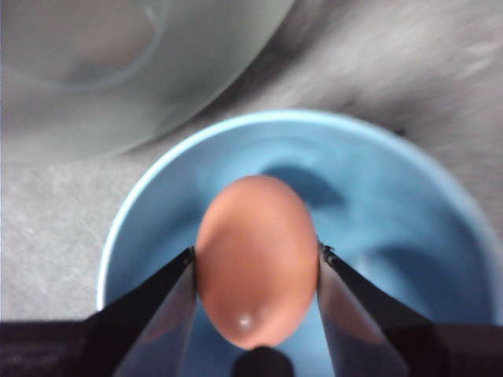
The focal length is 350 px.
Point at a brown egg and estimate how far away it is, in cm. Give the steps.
Pixel: (257, 241)
Edge pixels: (257, 176), (257, 345)
Span in pixels = 345 - 176 = 169 px
Actual span ≈ 5.5 cm
Depth = focal length × actual span / span in pixels = 350 × 5.5 / 169 = 11.4 cm
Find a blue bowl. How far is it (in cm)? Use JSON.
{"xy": [394, 214], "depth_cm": 13.1}
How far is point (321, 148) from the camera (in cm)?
12.1
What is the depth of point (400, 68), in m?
0.15
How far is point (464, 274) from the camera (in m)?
0.11
